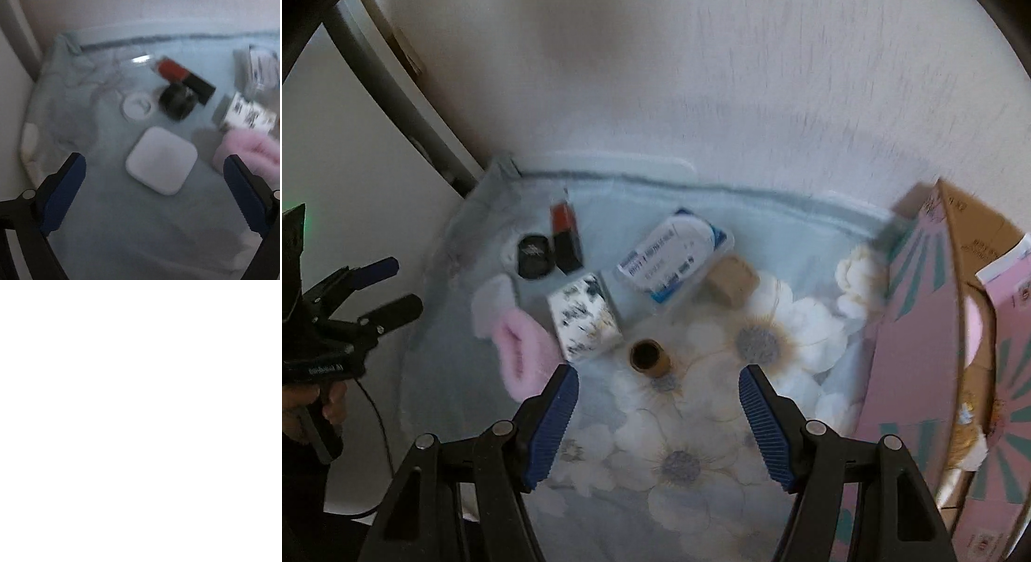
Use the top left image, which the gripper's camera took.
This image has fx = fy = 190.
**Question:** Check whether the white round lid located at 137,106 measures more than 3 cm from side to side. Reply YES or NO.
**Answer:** YES

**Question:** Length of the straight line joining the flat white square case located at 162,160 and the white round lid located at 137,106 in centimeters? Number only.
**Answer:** 8.0

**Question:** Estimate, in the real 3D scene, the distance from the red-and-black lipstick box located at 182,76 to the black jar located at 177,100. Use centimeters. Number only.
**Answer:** 4.9

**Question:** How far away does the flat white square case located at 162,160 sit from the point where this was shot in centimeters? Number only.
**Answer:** 21.5

